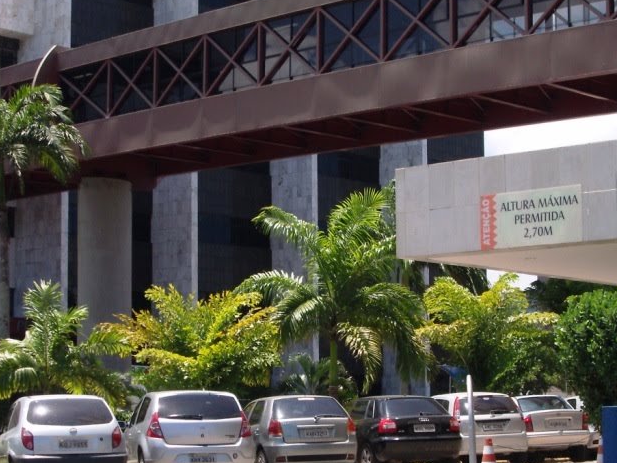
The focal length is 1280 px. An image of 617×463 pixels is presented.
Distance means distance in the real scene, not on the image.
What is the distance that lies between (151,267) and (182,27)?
19.0 m

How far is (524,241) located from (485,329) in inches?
928

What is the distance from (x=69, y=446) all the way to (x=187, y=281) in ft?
105

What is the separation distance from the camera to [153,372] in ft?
101

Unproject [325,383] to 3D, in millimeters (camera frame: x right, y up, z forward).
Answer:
(435, -3885, 32734)

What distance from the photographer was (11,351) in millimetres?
27702

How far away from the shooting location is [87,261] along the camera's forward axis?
38087 millimetres

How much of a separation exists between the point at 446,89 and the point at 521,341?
17.4 m

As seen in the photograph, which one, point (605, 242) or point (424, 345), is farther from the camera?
point (424, 345)

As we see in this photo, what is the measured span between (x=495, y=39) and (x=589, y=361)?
12805mm

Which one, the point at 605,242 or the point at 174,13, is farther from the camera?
the point at 174,13

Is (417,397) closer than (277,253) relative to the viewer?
Yes

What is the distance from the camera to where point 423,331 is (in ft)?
136

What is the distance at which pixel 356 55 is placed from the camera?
40647 millimetres

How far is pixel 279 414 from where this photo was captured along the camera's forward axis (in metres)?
22.1

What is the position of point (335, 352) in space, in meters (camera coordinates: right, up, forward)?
(0.67, -3.00, 31.78)

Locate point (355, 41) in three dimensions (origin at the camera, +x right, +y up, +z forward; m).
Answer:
(1.04, 4.19, 28.43)

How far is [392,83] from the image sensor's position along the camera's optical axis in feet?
90.8

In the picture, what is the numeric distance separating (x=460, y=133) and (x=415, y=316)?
188 inches

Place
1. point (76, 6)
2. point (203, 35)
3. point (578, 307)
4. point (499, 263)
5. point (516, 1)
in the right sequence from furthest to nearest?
point (76, 6)
point (203, 35)
point (516, 1)
point (499, 263)
point (578, 307)

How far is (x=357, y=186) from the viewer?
191 ft

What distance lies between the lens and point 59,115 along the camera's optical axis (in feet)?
120

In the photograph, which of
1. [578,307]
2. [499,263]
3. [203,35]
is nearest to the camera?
[578,307]
